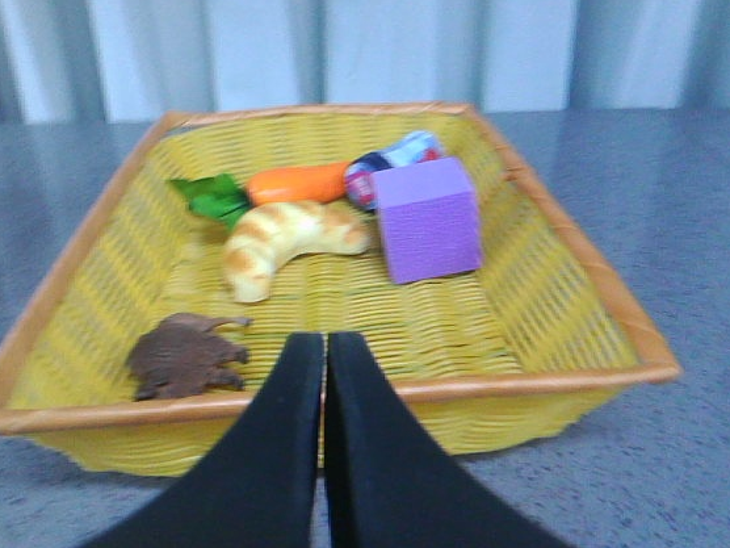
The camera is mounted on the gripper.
> Splitting the image with a vertical line between the purple block seen at <428, 213> and the croissant, is the purple block seen at <428, 213> in the right or left part?
Right.
> If the column index for the purple block seen at <428, 213> were accidentally copied from the croissant, would it be too large or too small, with columns numbered left to right?
Too small.
> Within the frame, could more equal-width items be lined up side by side to the left of the yellow basket seen at <499, 354> than to its right?
Yes.
> Turning the photo upside down by spinning it 180 degrees, on which side would the yellow basket seen at <499, 354> appear, left or right?
Left.
